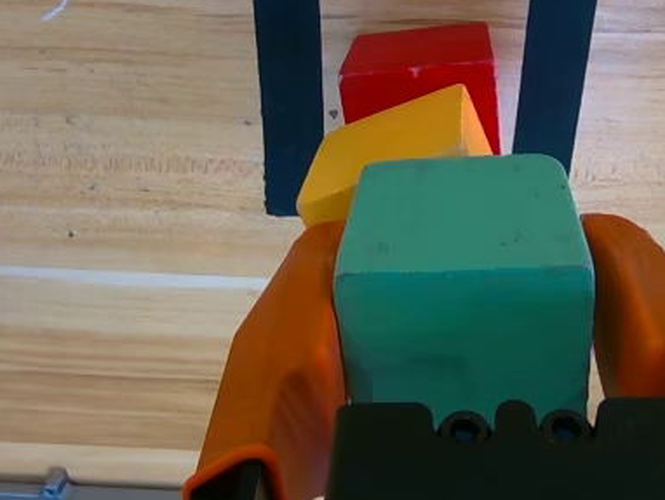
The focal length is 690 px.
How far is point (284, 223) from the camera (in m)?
0.24
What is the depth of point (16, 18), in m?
0.21
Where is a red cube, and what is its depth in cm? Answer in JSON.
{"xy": [390, 68], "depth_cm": 17.2}
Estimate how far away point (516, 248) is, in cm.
11.1
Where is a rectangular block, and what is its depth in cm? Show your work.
Position in the image: (465, 274)
Opposite edges: (334, 295), (592, 283)
Size in pixels = √((592 − 334)² + (295 − 283)²) = 258 px
Physical size ≈ 4.1 cm
Distance = focal length × physical size ÷ size in pixels = 690 × 4.1 ÷ 258 = 11.0 cm
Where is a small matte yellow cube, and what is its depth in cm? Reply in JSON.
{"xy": [437, 122], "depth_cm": 14.3}
